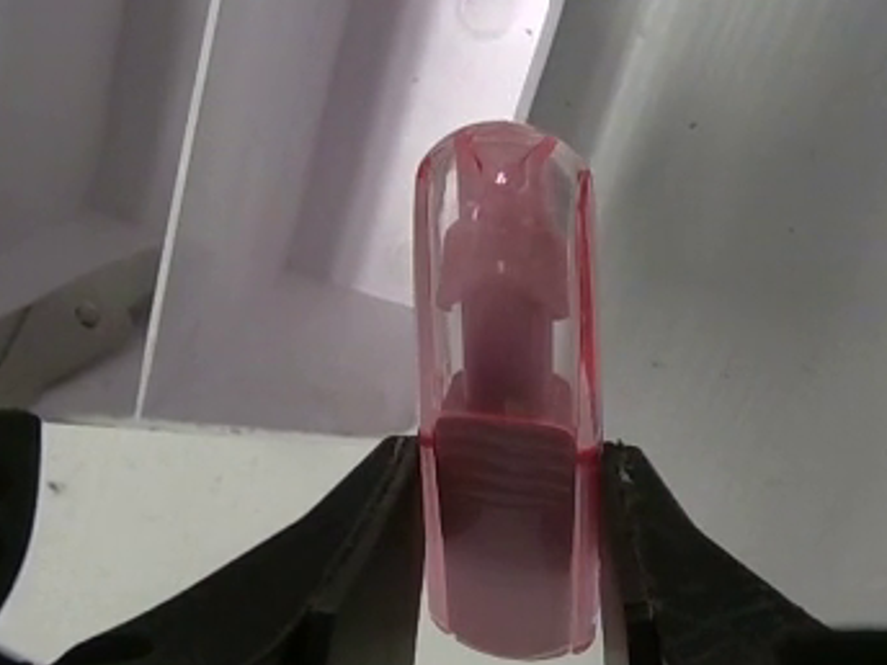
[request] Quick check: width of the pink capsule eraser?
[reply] 23 millimeters
